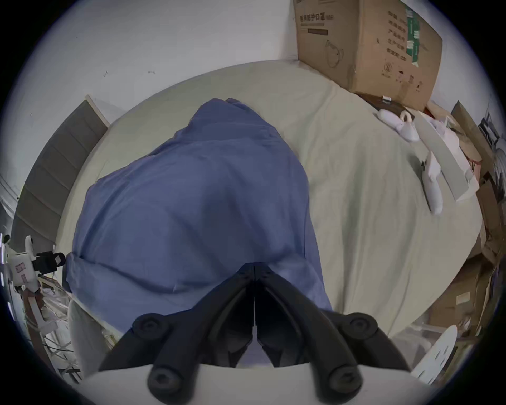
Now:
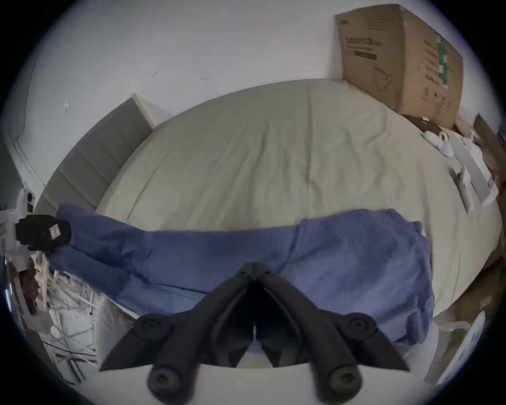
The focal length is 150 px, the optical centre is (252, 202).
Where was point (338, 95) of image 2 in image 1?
[281, 75]
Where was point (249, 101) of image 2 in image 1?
[187, 91]
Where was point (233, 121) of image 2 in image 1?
[163, 118]
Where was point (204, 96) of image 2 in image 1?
[153, 89]
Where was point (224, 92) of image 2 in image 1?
[172, 82]
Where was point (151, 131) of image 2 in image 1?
[105, 130]
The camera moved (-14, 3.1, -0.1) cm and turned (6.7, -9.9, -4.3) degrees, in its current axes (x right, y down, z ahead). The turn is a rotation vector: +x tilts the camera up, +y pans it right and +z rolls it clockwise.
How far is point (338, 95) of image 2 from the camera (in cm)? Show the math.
Same point in image 1: (281, 75)
Lens distortion: too large to triangulate
Depth ≈ 45.4 cm
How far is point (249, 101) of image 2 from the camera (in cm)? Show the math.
Same point in image 1: (187, 91)
Lens distortion: too large to triangulate
Depth ≈ 58.4 cm
